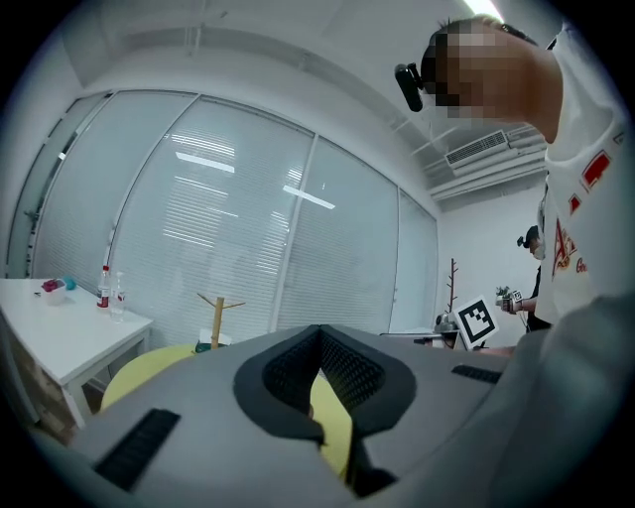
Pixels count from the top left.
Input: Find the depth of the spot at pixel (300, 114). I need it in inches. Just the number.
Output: 41.9
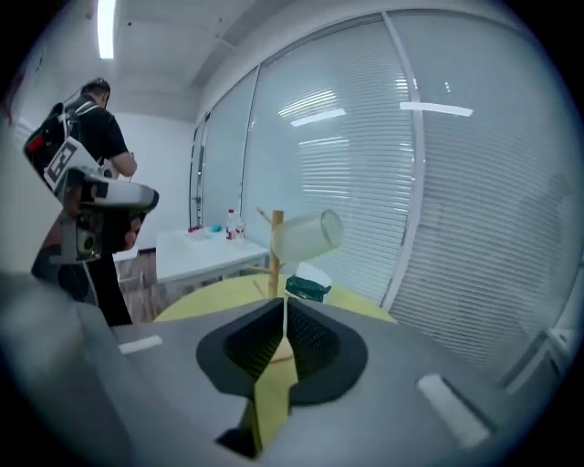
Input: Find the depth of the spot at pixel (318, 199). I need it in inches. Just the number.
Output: 26.1
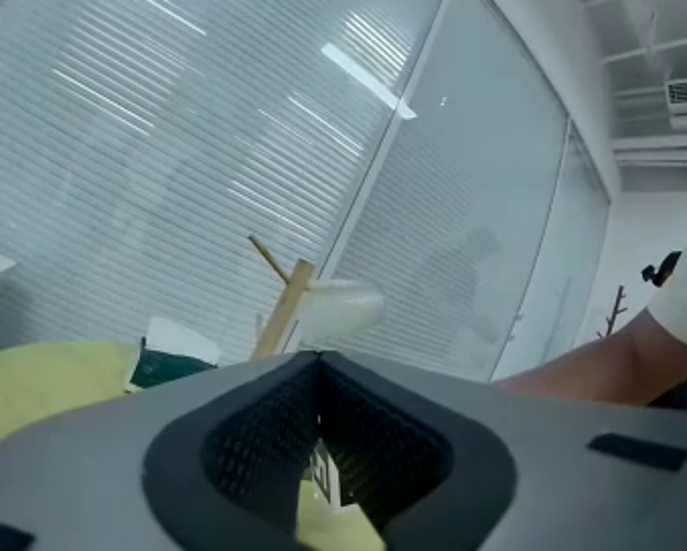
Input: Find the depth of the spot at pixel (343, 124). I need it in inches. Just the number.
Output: 30.2
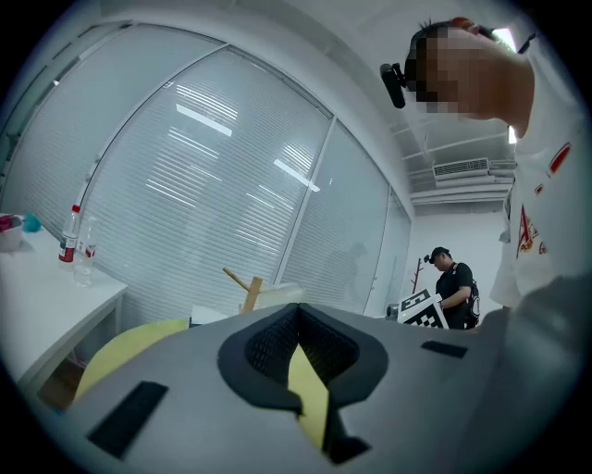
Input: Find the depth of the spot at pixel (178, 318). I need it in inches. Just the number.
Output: 19.0
